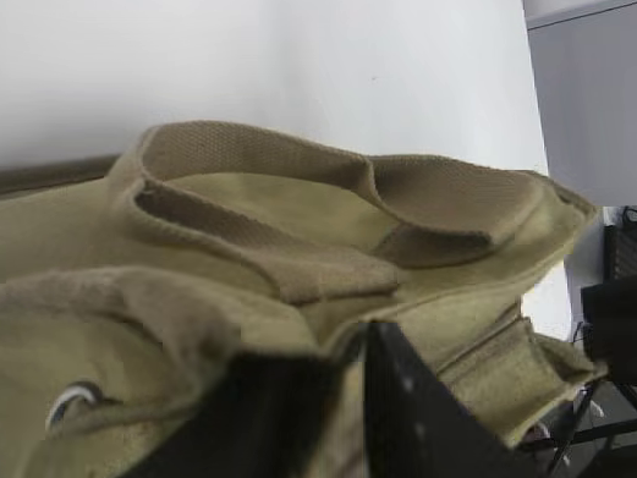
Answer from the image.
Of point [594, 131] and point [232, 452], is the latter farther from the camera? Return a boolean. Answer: False
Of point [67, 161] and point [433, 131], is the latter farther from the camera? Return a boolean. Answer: True
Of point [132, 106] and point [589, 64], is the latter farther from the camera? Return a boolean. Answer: True
